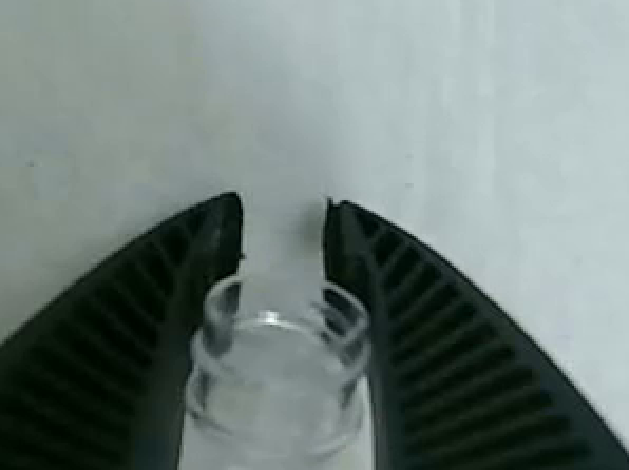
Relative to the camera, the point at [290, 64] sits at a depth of 0.122 m.
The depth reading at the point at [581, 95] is 0.122 m.
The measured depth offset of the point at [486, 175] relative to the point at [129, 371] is 0.023 m.
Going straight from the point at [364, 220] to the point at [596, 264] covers 0.032 m.
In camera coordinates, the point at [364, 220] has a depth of 0.124 m.
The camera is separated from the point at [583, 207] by 0.127 m.
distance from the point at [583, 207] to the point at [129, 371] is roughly 0.063 m
